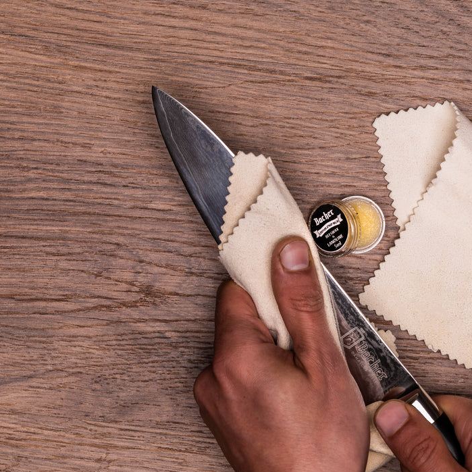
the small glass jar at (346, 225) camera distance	13.5 in
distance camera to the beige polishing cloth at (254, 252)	13.0 in
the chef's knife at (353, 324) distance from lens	13.5 in
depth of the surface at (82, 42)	13.8 in
